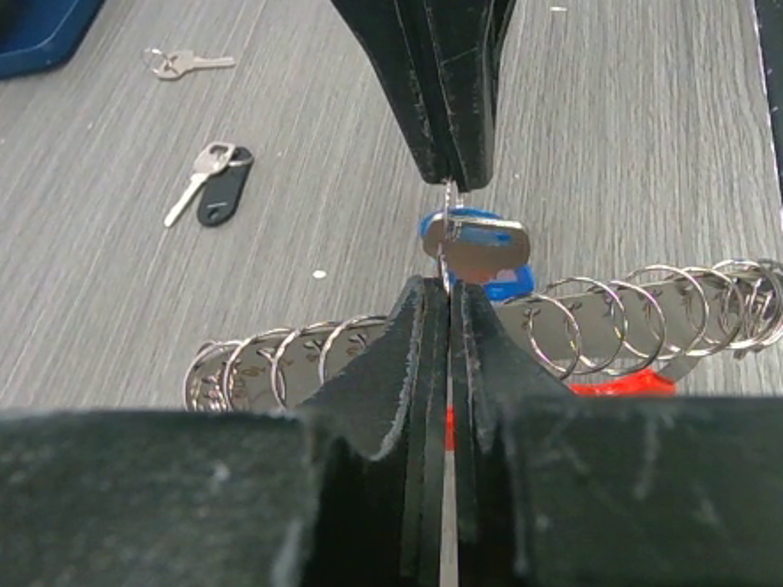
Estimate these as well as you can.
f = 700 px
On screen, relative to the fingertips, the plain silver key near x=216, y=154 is higher.
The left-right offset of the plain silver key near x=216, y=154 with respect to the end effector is 12.4 centimeters to the left.
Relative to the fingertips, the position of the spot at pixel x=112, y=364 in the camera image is lower.
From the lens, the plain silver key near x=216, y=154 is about 36.2 centimeters away.
